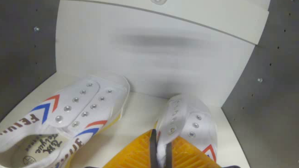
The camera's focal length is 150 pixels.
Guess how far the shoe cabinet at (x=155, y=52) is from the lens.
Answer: Estimated at 0.226 metres.
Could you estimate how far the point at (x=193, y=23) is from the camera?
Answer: 0.195 metres.
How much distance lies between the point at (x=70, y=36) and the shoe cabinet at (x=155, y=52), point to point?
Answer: It's about 0.148 metres.
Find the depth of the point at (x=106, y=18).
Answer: Maybe 0.199 metres.
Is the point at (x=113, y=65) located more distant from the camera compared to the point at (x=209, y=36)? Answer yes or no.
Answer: Yes
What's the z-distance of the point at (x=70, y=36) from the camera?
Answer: That's 0.217 metres.
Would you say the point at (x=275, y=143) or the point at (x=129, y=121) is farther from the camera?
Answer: The more distant is the point at (x=129, y=121).
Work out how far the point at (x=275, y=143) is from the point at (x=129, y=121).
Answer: About 0.201 metres, straight-line.
